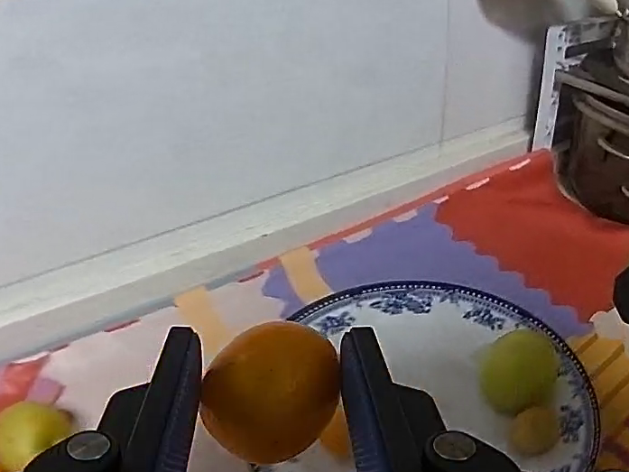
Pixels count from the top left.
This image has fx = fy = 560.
**Question:** Which is horizontally closer to the left edge of the image, the green apple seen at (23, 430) or the orange seen at (273, 388)?
**Answer:** the green apple

**Question:** If the wrist camera were rolled a half turn about its viewing axis before the shot, which side of the green apple would the orange seen at (273, 388) appear on, right or left?
**Answer:** left

**Question:** After a quarter turn to the right, which edge would the blue-and-white plate seen at (434, 331) be closer to, the bottom or top?
**Answer:** bottom

